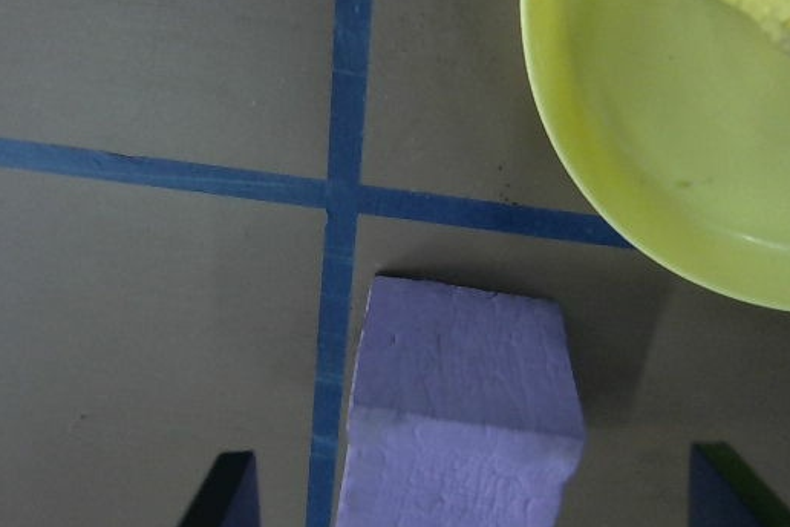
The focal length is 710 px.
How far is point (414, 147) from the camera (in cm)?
21.0
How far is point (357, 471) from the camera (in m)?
0.189
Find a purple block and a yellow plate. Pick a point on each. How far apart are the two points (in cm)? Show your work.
Purple block: pixel (464, 422), depth ≈ 18.1 cm
Yellow plate: pixel (743, 161), depth ≈ 20.0 cm
Gap across the image ≈ 10.5 cm
Depth gap = 20.0 - 18.1 = 1.9 cm
Total distance = √(gap across the image² + depth gap²) = √(10.5² + 1.9²) = 10.7 cm
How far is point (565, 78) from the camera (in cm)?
18.7
